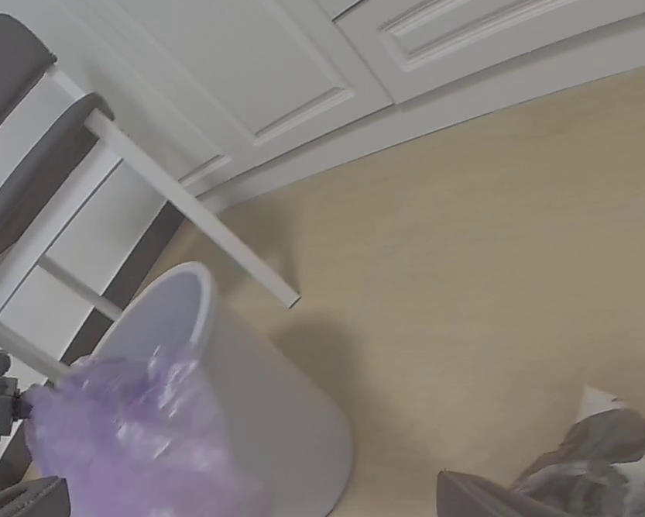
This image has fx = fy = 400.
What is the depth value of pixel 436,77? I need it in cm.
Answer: Its depth is about 62.0 cm.
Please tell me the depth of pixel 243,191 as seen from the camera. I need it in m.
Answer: I'd estimate 1.101 m.
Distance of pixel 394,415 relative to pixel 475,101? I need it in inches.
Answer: I get 20.1 in.
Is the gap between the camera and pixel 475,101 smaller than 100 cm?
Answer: yes
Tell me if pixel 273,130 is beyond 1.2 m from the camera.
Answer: no
